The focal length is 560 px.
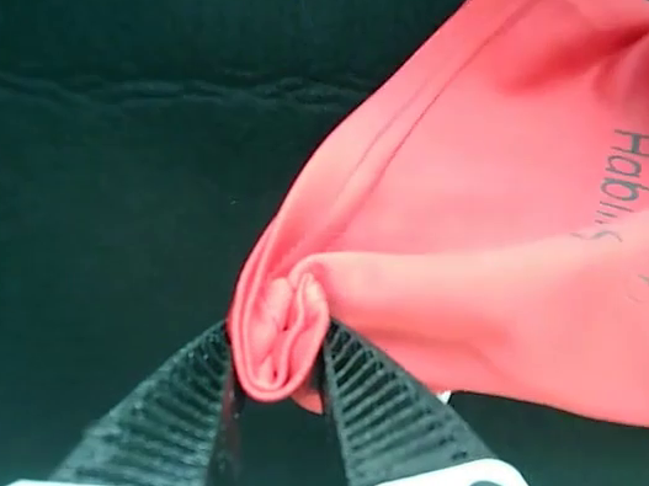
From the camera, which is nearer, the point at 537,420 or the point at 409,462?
the point at 409,462

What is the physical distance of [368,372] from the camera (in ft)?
0.357

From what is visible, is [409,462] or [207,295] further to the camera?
[207,295]

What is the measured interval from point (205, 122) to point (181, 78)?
0.023m

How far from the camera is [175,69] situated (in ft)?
0.840

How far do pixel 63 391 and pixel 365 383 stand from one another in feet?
0.702

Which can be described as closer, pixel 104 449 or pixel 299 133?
pixel 104 449

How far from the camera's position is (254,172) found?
25.4 centimetres

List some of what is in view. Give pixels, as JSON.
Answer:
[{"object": "red shirt", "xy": [506, 240]}]

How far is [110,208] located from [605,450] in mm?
248

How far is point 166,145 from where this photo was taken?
25.9 cm

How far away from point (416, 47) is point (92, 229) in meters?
0.169

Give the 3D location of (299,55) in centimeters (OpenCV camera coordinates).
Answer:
(-1.1, -8.3, 25.1)

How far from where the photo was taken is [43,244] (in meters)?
0.266

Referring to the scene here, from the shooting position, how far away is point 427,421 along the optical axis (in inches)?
3.66

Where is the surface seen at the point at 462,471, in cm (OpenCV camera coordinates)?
(2.0, 3.3, 8.1)

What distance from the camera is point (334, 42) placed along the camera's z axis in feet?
0.815

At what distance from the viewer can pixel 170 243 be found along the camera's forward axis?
26.1cm
